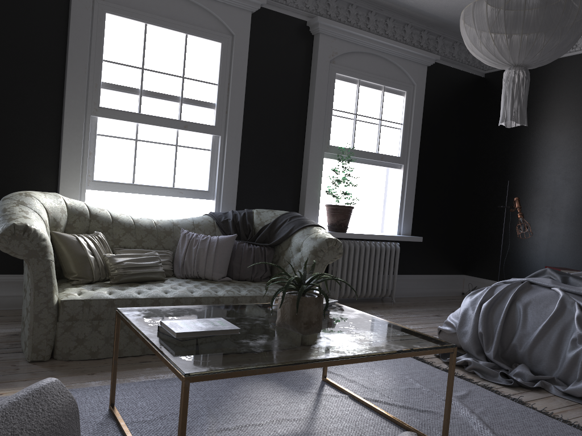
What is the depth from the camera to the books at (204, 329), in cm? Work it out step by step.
Edge pixels: (163, 331), (238, 327)
True size across the line of sight ≈ 34.8 cm
Apparent size = √((238 − 163)² + (331 − 327)²) = 75 px
Focal length ≈ 500 px
Distance from the camera = focal length × true size ÷ apparent size = 500 × 34.8 ÷ 75 = 232.0 cm
